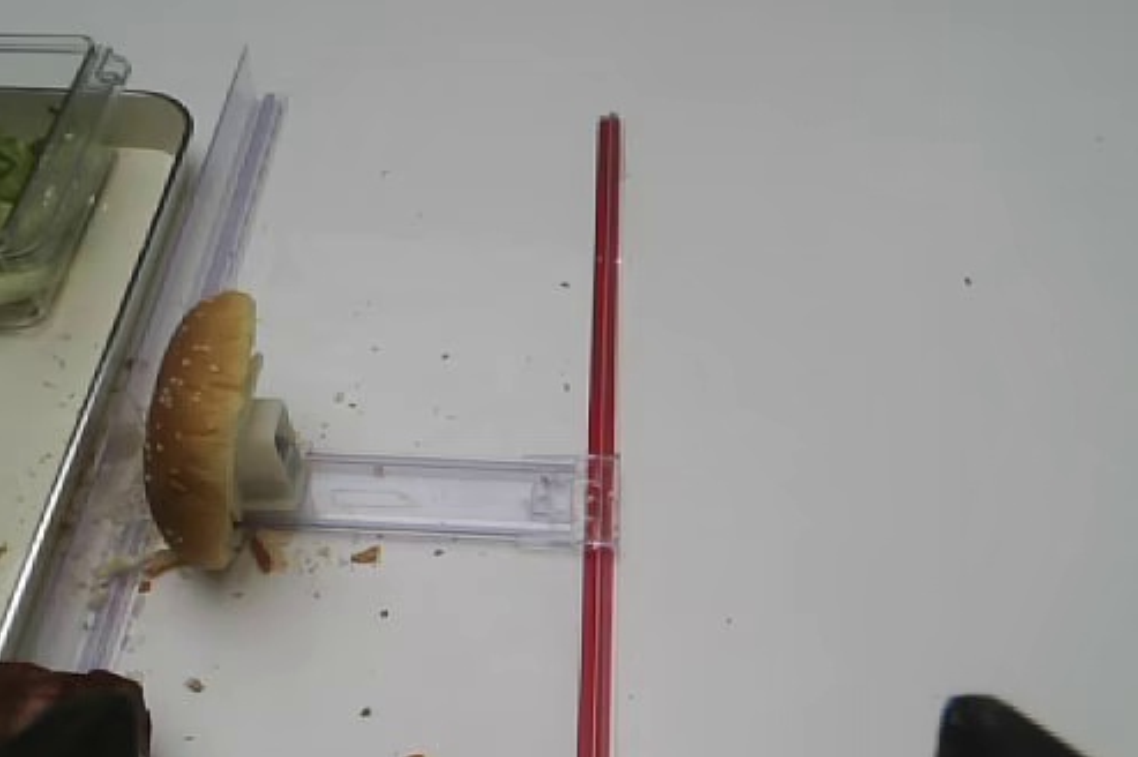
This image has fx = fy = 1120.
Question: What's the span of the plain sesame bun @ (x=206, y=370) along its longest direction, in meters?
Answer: 0.085 m

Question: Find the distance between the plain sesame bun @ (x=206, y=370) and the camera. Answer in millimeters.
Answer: 343 mm

